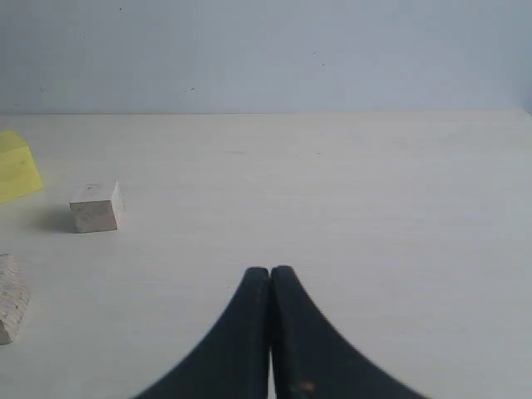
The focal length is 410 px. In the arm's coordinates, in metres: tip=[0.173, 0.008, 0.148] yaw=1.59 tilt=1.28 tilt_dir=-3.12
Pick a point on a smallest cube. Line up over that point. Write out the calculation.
Smallest cube: at (96, 207)
Going straight down, the gripper lands: below the picture
Gap right in the picture: about -0.169 m
Gap up in the picture: about 0.246 m
Picture right, in the arm's axes = (cos(yaw), sin(yaw)) = (cos(1.59), sin(1.59)) = (-0.019, 1.000)
Picture up, in the arm's axes = (-sin(yaw), cos(yaw)) = (-1.000, -0.019)
Move = gap right * picture right + gap up * picture up = -0.169 * (-0.019, 1.000) + 0.246 * (-1.000, -0.019) = (-0.243, -0.174) m
Goal = tip + move = (0.173, 0.008) + (-0.243, -0.174) = (-0.070, -0.166) m
Distance to move = sqrt((-0.243)^2 + (-0.174)^2) = 0.299 m
Lined up before moving (within 0.02 m)? 0.299 >= 0.02, so no
